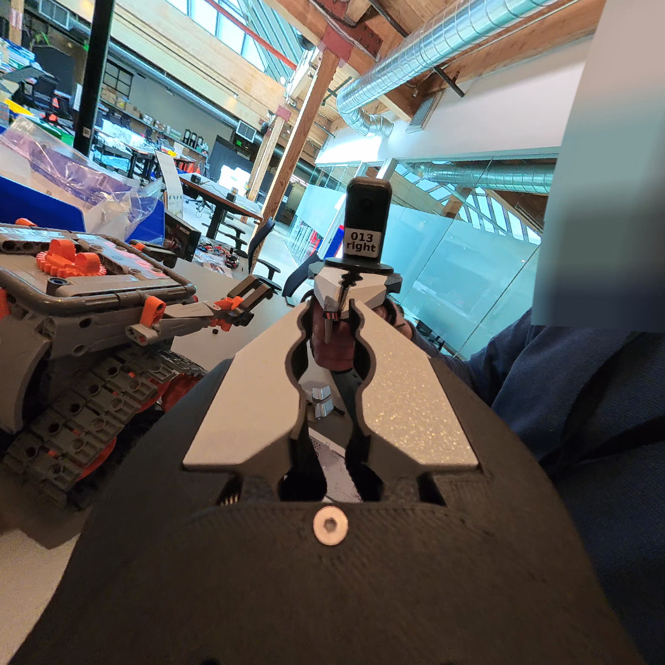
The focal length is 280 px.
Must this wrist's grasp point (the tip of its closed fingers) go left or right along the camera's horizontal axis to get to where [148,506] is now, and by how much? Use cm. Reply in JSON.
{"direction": "left", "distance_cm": 3.7}

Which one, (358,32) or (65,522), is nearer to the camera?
(65,522)

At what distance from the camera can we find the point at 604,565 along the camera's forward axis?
0.662 feet

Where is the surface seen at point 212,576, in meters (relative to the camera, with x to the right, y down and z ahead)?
(-0.019, 0.038, 0.043)

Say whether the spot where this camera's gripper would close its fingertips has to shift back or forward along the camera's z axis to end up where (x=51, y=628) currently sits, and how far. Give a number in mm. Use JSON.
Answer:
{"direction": "back", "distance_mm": 110}

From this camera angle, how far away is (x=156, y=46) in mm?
4664

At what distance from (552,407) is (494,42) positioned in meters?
3.841

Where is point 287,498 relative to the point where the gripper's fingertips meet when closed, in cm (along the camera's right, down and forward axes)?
(-3.1, 13.0, 4.0)

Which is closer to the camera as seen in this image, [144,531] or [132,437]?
[144,531]

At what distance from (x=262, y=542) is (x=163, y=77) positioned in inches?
291.29

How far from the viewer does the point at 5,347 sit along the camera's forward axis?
12.4cm

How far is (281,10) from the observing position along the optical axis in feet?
9.626

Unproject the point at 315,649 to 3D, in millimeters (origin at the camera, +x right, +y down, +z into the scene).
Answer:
(-2, 42, 37)

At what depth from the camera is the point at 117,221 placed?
1.018 ft

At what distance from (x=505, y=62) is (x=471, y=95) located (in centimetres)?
35.9

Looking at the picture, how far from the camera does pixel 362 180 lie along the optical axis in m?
0.271

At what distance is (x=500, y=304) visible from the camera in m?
2.396

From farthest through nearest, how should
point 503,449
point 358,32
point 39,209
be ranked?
1. point 358,32
2. point 39,209
3. point 503,449

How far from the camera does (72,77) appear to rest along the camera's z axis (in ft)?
15.949

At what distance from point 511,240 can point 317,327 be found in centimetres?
266.9

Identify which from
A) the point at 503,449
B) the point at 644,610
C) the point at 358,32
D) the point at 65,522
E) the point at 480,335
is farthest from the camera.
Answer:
the point at 358,32

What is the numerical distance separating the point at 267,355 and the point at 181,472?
0.043 m

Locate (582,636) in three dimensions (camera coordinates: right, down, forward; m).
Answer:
(0.034, 0.042, 0.038)

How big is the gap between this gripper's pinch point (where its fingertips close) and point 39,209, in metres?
0.302

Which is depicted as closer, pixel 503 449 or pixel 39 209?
pixel 503 449

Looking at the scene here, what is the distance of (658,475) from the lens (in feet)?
0.650

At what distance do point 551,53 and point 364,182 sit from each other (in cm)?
312.6
